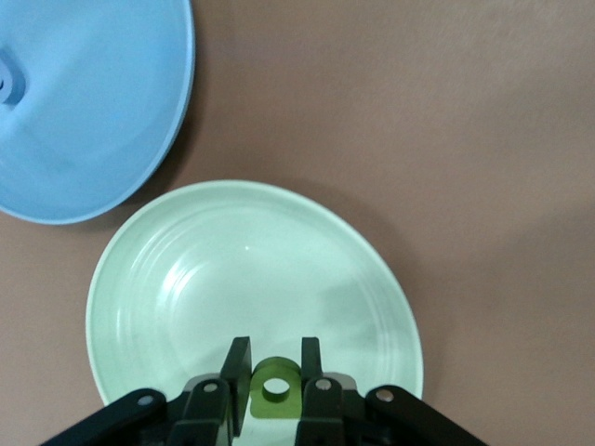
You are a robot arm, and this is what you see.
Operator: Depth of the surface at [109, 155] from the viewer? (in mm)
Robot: Approx. 228 mm.
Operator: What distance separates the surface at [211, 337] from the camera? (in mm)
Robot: Approx. 231 mm.
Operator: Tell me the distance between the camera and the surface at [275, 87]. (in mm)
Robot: Approx. 204 mm.
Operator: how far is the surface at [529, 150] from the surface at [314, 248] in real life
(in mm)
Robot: Approx. 121 mm.
